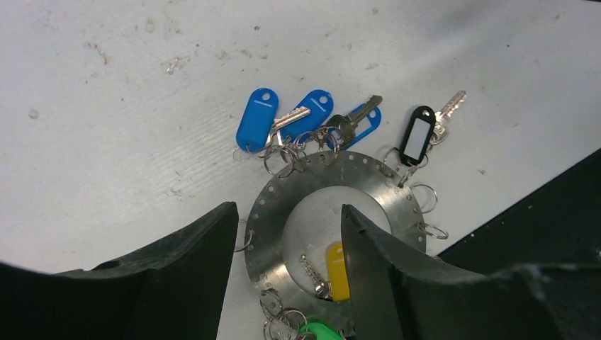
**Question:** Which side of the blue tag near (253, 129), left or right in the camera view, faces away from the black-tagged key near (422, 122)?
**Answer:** Left

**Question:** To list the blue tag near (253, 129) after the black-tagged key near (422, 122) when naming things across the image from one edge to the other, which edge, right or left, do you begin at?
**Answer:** Right

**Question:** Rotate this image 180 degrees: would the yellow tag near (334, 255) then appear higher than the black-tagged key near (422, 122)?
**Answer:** Yes

